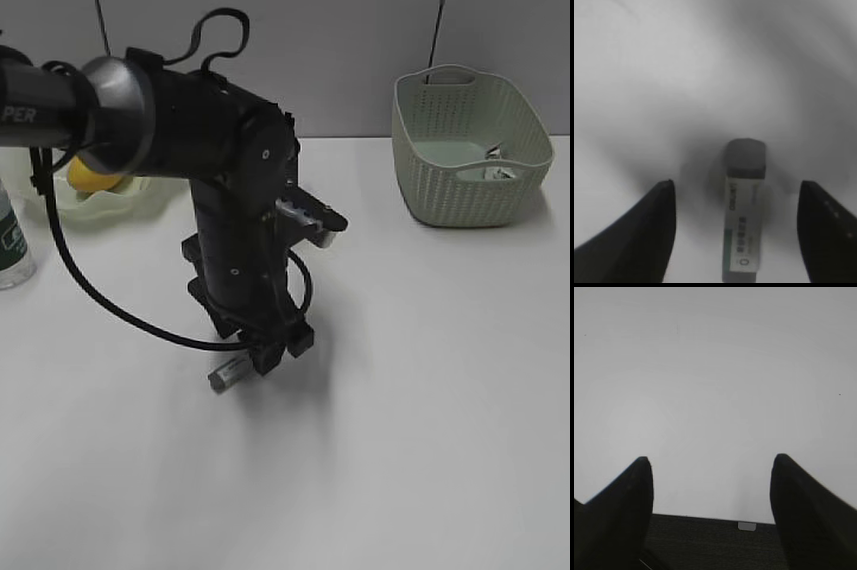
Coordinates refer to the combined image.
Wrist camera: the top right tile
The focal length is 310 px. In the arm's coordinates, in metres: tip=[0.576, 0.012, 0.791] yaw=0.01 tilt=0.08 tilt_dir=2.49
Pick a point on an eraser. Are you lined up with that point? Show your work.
Eraser: pixel (743, 211)
Spot straight below the gripper: (735, 195)
Offset right in the picture ≈ 0.004 m
Offset up in the picture ≈ -0.007 m
Picture right, in the arm's axes = (cos(yaw), sin(yaw)) = (cos(0.01), sin(0.01)) = (1.000, 0.010)
Picture up, in the arm's axes = (-sin(yaw), cos(yaw)) = (-0.010, 1.000)
Move = offset right · picture right + offset up · picture up = 0.004 · (1.000, 0.010) + (-0.007) · (-0.010, 1.000) = (0.004, -0.007) m
Target = tip + move = (0.576, 0.012) + (0.004, -0.007) = (0.580, 0.005) m
Length of the move = √(0.004² + (-0.007)²) = 0.008 m
Lined up (within 0.02 m)? 0.008 < 0.02, so yes
